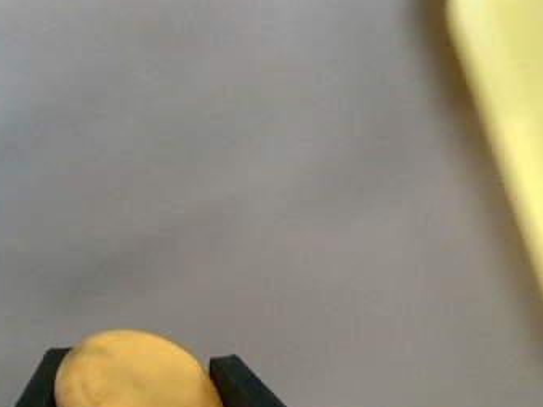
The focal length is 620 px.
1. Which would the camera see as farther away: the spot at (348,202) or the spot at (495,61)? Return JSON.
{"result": "spot at (348,202)"}
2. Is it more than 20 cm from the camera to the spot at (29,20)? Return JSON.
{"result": true}
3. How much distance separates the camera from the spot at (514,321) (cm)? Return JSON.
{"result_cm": 35.3}
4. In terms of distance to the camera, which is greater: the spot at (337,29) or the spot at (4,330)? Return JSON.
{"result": "spot at (4,330)"}
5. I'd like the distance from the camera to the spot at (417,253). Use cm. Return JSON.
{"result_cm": 33.2}
